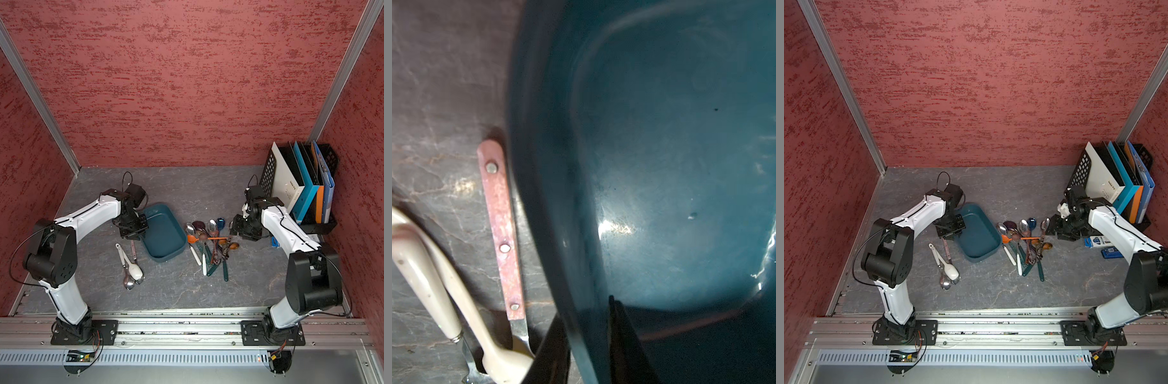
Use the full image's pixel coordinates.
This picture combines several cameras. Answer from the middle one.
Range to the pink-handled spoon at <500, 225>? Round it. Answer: 12 centimetres
